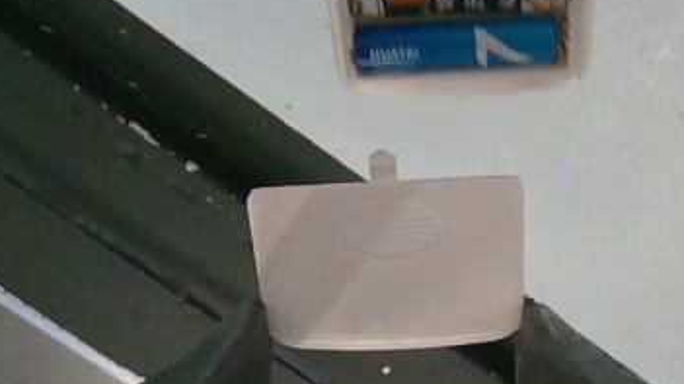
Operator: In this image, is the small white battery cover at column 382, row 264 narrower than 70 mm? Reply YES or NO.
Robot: YES
